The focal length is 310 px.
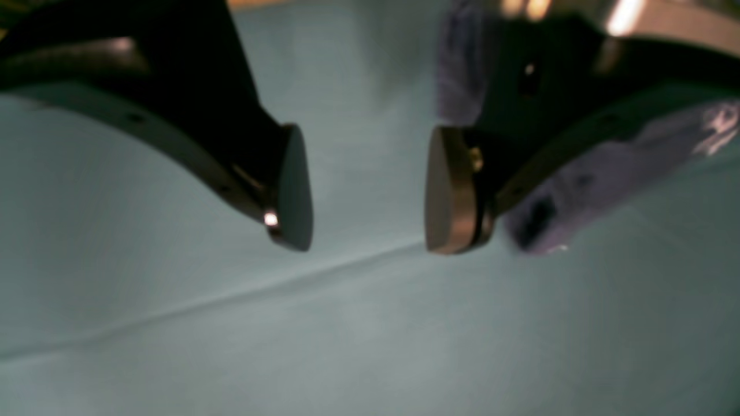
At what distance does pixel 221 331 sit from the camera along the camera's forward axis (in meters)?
0.21

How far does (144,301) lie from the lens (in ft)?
0.65

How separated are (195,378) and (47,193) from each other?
0.480 feet

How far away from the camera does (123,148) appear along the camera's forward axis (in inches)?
7.32

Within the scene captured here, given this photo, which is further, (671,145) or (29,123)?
(671,145)

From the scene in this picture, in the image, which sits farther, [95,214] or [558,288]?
[558,288]

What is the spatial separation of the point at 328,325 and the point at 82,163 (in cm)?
18.3

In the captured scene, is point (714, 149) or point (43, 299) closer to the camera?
point (43, 299)

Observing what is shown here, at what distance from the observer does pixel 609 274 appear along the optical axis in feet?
0.91

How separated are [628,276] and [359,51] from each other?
0.30 metres

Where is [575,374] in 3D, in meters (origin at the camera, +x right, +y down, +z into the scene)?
(0.188, 0.152, 0.286)

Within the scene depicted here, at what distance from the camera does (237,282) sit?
0.21m

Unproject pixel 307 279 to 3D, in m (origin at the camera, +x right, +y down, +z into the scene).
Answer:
(-0.045, 0.051, 0.220)

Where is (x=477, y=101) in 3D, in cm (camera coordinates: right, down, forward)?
(7.6, -7.5, 21.9)

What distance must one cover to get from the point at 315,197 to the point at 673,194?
314mm

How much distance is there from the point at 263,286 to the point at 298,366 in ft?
0.22

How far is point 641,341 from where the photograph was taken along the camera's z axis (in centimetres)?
30.0

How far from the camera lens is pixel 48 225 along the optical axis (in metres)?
0.18

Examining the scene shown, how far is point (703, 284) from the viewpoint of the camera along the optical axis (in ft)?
1.01

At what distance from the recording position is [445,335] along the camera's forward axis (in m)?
0.25

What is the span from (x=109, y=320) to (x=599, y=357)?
39.3cm
